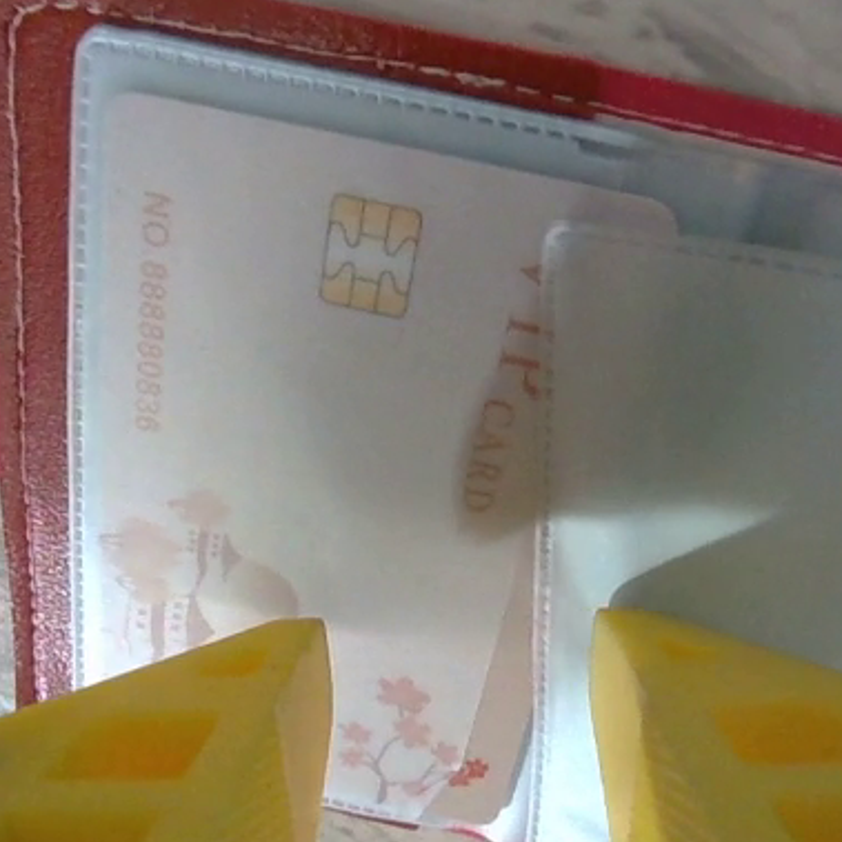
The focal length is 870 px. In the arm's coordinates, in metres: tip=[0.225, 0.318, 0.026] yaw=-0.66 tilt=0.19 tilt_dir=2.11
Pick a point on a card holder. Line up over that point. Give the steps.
Card holder: at (34, 194)
Where the gripper would land: (470, 618)
Gap right in the image ≈ -0.044 m
Gap up in the image ≈ 0.049 m
Image right, in the arm's axes = (cos(yaw), sin(yaw)) = (cos(-0.66), sin(-0.66)) = (0.790, -0.613)
Image up, in the arm's axes = (-sin(yaw), cos(yaw)) = (0.613, 0.790)
Move = gap right × image right + gap up × image up = -0.044 × (0.790, -0.613) + 0.049 × (0.613, 0.790) = (-0.005, 0.066) m
Goal = tip + move = (0.225, 0.318) + (-0.005, 0.066) = (0.220, 0.384) m
Distance to move = √((-0.005)² + 0.066²) = 0.066 m
Lined up before moving (within 0.02 m)? 0.066 ≥ 0.02, so no
